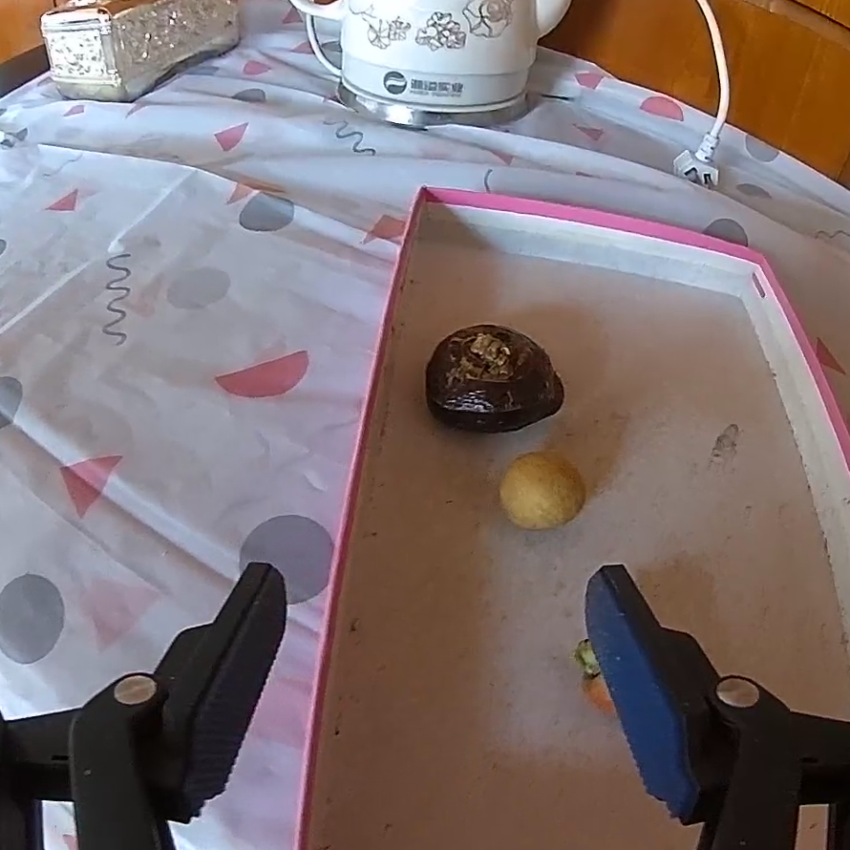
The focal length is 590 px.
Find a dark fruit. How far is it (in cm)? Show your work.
Location: (488, 379)
Edges: (425, 378), (558, 378)
Apparent size = 558 − 425 = 133 px
Physical size ≈ 4.7 cm
Distance from the camera = focal length × physical size ÷ apparent size = 590 × 4.7 ÷ 133 = 20.8 cm
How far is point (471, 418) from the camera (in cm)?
20.1
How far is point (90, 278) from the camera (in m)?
0.26
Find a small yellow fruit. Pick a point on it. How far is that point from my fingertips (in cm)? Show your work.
Where the fingertips would meet: at (433, 573), depth ≈ 13.1 cm
Small yellow fruit: at (541, 487), depth ≈ 17.6 cm
Ahead = object depth − fingertip depth = 17.6 − 13.1 = 4.5 cm
Right of the fingertips ≈ 3.3 cm
Down from the fingertips ≈ -1.4 cm
Straight-line distance = √(ahead² + right² + down²) = √(4.5² + 3.3² + (-1.4)²) = 5.8 cm
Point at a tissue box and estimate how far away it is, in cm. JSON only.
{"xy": [138, 26], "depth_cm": 36.8}
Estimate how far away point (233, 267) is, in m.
0.27
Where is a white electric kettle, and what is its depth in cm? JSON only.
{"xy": [446, 9], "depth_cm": 31.5}
